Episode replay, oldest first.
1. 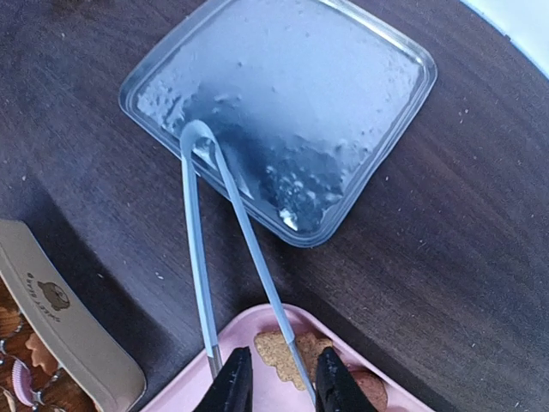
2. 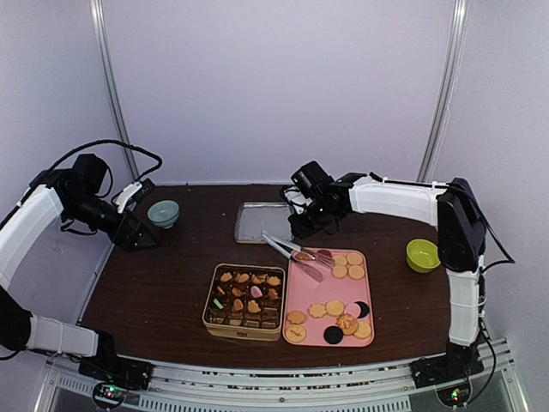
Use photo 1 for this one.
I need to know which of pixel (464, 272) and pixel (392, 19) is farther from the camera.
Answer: pixel (392, 19)
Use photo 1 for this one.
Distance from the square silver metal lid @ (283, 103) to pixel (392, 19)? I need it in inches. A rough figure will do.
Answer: 5
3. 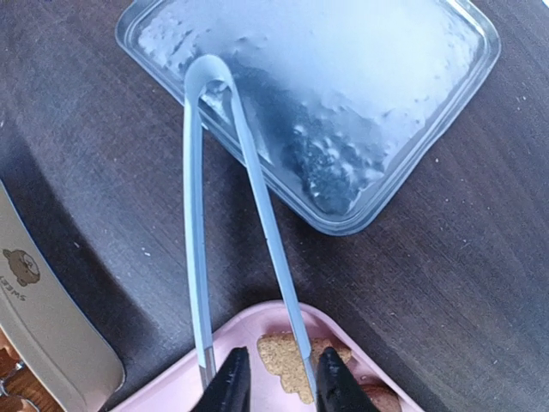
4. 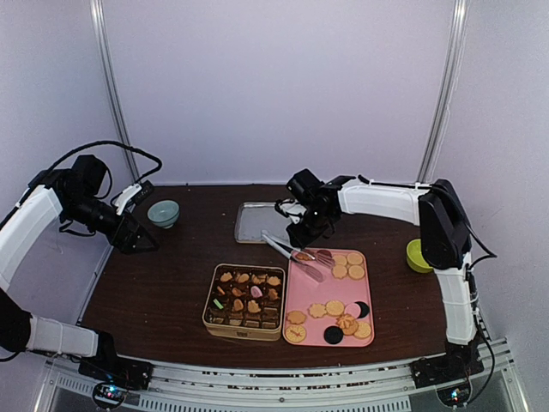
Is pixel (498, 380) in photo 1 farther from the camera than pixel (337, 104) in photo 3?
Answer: Yes
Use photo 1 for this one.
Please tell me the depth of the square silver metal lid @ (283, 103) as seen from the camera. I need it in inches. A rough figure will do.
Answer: 8
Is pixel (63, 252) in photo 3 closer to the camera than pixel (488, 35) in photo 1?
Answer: Yes
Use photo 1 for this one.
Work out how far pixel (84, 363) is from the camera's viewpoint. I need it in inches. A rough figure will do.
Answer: 5
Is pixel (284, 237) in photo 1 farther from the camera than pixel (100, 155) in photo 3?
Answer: Yes
